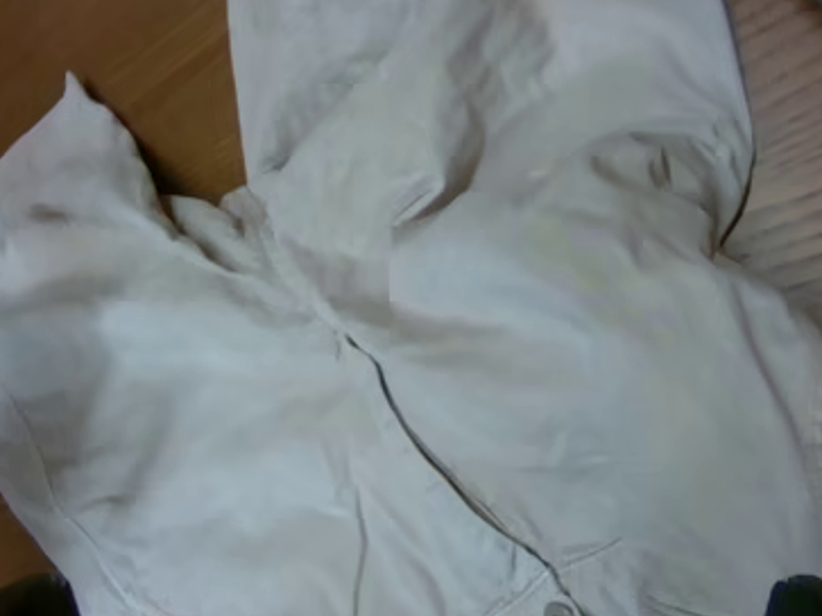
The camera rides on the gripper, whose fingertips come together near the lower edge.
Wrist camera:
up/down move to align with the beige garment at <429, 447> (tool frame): 5 in down.
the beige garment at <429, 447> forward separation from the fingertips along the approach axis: 10 in.
